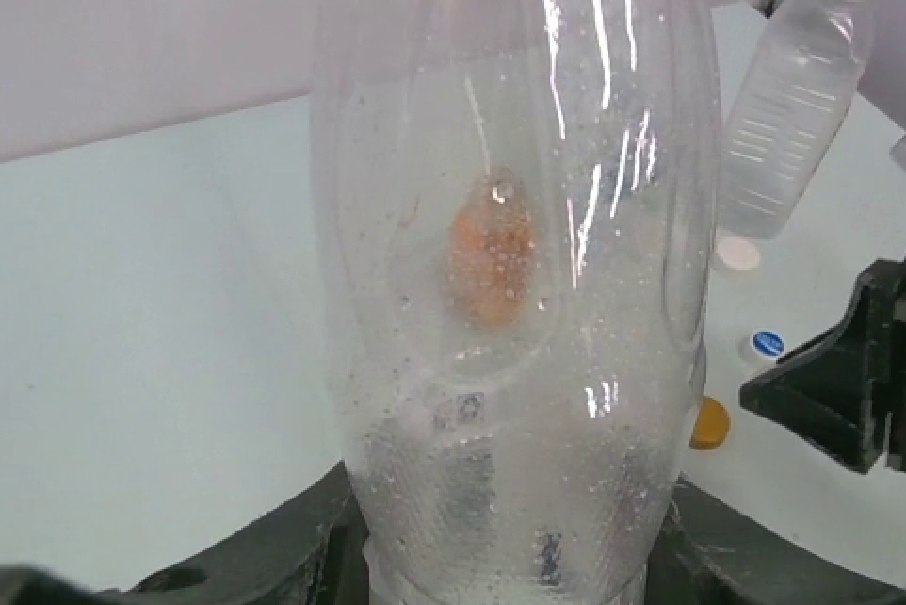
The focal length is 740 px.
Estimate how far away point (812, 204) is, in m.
0.696
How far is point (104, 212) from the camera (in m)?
0.594
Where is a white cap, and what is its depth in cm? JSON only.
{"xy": [735, 257], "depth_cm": 62.9}
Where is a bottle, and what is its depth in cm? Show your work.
Position in the image: (816, 46)
Opposite edges: (746, 75), (845, 117)
Span in the image = √((845 - 746)² + (117 - 75)²) = 108 px
True span ≈ 8.1 cm
Depth = focal length × true span / span in the image = 740 × 8.1 / 108 = 55.5 cm
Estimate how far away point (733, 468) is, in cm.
51.6
